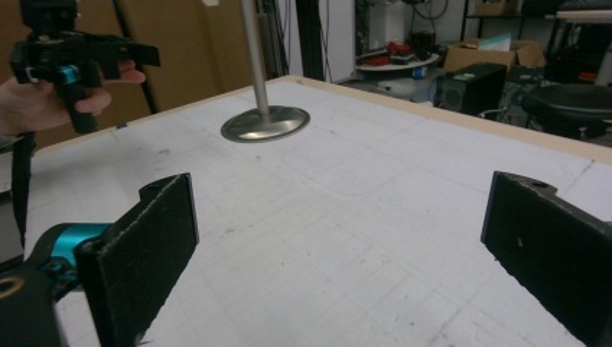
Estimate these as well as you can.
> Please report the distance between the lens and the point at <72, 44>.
332 millimetres.
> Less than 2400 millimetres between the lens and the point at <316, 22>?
Yes.
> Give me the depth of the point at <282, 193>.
338 millimetres.
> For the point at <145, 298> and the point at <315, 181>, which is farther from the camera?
The point at <315, 181>.
